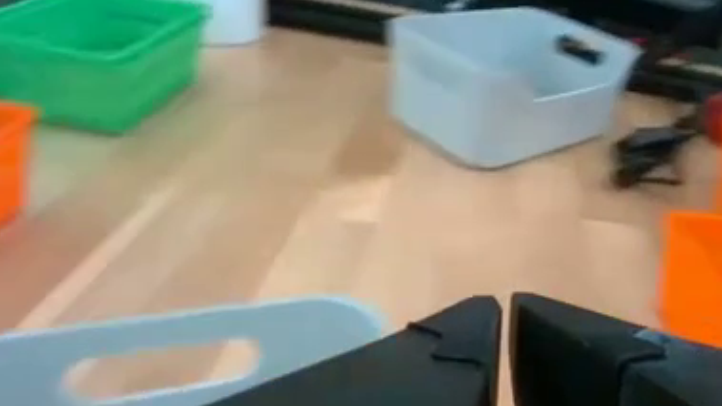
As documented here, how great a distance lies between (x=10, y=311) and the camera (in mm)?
324

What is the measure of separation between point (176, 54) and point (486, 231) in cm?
31.5

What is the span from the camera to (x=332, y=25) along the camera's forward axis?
78.2 cm

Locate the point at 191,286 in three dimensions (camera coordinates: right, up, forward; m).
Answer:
(-0.091, -0.046, 0.353)

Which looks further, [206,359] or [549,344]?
[206,359]

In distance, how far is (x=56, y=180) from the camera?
43.8cm

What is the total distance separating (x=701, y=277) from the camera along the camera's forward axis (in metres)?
0.316

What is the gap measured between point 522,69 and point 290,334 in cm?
49.5

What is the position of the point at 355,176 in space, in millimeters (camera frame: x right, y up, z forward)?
(-3, 21, 493)

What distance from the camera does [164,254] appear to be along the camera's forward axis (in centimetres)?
37.8

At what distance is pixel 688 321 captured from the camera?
0.328 m

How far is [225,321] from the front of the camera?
215 mm

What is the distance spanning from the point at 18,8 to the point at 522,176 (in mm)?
429

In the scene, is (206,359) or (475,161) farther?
(475,161)

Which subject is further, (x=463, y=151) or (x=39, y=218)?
(x=463, y=151)

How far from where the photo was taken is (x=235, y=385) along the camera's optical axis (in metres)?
0.233

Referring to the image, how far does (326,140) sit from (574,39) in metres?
0.274
